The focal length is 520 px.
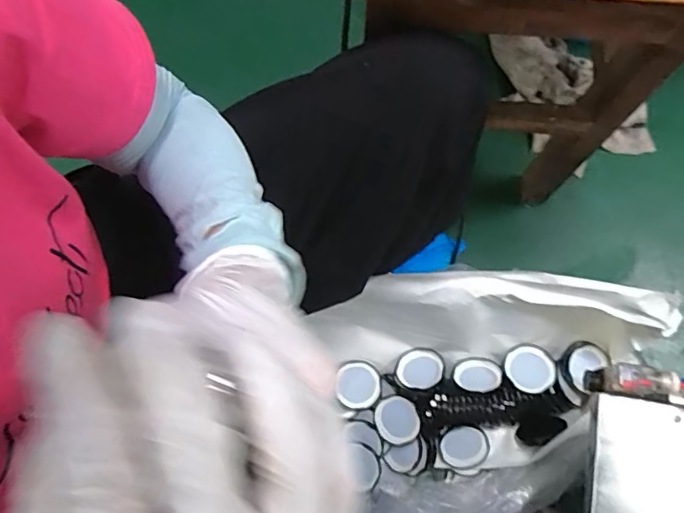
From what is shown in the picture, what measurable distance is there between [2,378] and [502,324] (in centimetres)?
56.4

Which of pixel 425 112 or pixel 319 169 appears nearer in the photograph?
pixel 425 112

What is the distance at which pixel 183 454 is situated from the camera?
0.13m

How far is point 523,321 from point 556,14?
39.3 centimetres

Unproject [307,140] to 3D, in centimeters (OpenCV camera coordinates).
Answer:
(-3.2, -10.8, 48.2)

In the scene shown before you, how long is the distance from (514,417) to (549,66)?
0.54 metres

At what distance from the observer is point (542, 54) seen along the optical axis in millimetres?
826

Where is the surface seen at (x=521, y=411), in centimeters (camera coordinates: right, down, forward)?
(23.4, 20.2, 67.6)

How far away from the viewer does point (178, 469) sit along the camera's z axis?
0.415 ft

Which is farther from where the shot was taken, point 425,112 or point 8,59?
point 425,112

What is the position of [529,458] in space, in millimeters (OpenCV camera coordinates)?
(235, 253, 651)

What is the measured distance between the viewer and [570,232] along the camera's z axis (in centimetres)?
80.5

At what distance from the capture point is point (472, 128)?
0.42 meters

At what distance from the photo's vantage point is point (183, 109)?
361 millimetres

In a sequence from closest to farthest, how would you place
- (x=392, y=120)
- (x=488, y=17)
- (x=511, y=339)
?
(x=488, y=17)
(x=392, y=120)
(x=511, y=339)

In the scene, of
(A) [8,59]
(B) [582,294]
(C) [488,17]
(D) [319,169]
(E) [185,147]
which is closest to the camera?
(A) [8,59]

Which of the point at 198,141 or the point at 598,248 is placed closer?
the point at 198,141

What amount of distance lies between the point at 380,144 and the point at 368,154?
1.7 cm

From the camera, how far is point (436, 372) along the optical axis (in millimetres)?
686

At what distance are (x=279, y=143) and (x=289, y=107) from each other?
39 mm

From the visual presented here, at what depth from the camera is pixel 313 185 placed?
20.04 inches

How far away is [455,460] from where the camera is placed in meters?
0.69

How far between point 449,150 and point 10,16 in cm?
32.0
